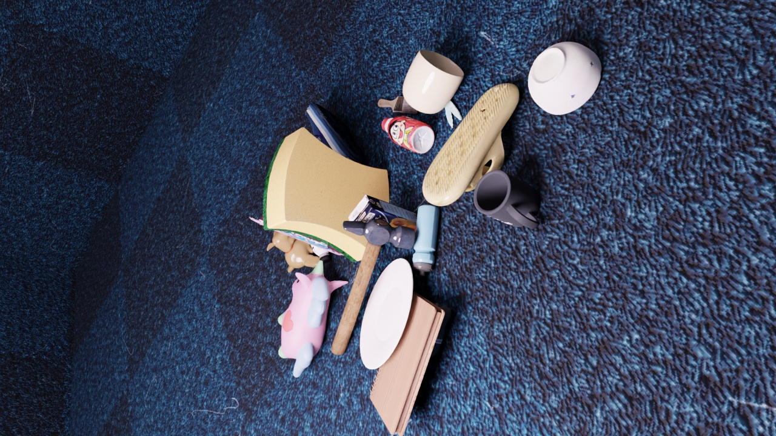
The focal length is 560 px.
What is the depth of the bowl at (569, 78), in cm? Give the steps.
Edge pixels: (527, 77), (600, 77)
Actual size across the line of sight ≈ 11.4 cm
Size in the image = 600 - 527 = 73 px
Depth = focal length × actual size / size in the image = 560 × 11.4 / 73 = 87.5 cm
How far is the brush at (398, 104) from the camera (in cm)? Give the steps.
Edge pixels: (378, 106), (414, 108)
Actual size across the line of sight ≈ 7.9 cm
Size in the image = √((414 - 378)² + (108 - 106)²) = 36 px
Depth = focal length × actual size / size in the image = 560 × 7.9 / 36 = 122.9 cm
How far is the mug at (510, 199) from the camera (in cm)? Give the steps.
Edge pixels: (473, 193), (539, 222)
Actual size across the line of sight ≈ 11.1 cm
Size in the image = √((539 - 473)² + (222 - 193)²) = 72 px
Depth = focal length × actual size / size in the image = 560 × 11.1 / 72 = 86.3 cm
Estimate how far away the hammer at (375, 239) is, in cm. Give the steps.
Edge pixels: (354, 220), (341, 354)
Actual size across the line of sight ≈ 25.7 cm
Size in the image = √((354 - 341)² + (354 - 220)²) = 135 px
Depth = focal length × actual size / size in the image = 560 × 25.7 / 135 = 106.6 cm
